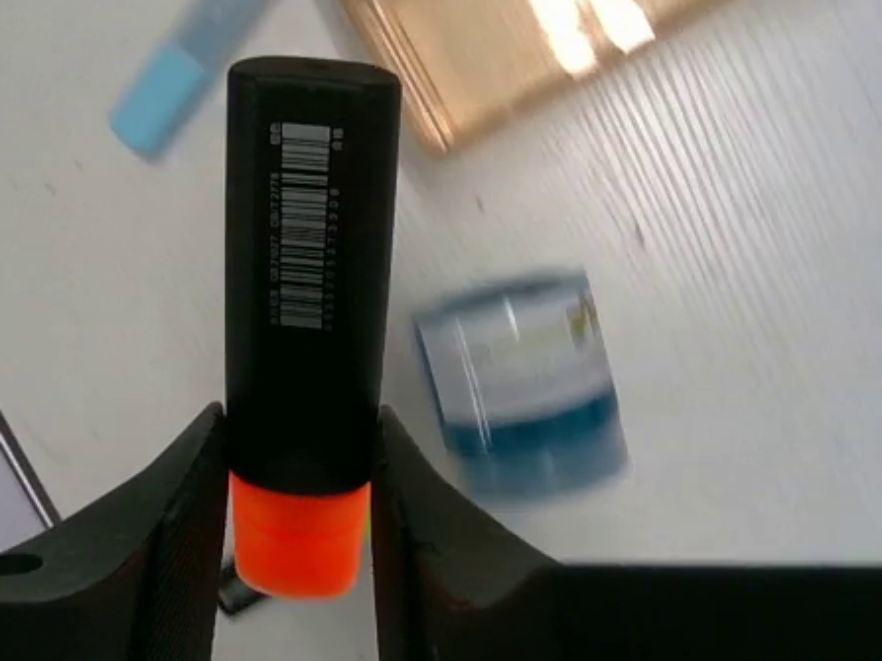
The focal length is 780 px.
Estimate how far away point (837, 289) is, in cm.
28.4
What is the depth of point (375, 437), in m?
0.131
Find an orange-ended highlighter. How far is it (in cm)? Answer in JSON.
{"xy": [310, 129], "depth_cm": 10.5}
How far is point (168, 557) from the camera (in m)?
0.085
